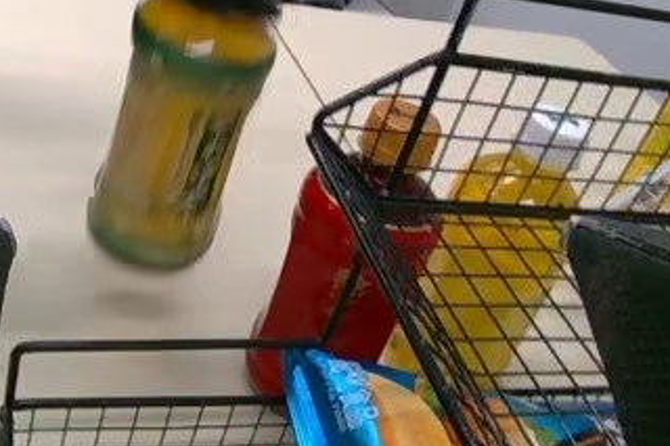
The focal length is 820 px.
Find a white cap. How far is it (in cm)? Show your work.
Pixel: (555, 130)
Edge pixels: (523, 124), (578, 149)
Apparent span = √((578 - 523)² + (149 - 124)²) = 60 px
Physical span ≈ 2.4 cm
Distance = focal length × physical span / apparent span = 820 × 2.4 / 60 = 32.8 cm
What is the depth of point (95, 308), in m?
0.40
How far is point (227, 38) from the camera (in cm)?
32.5
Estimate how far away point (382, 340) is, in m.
0.35
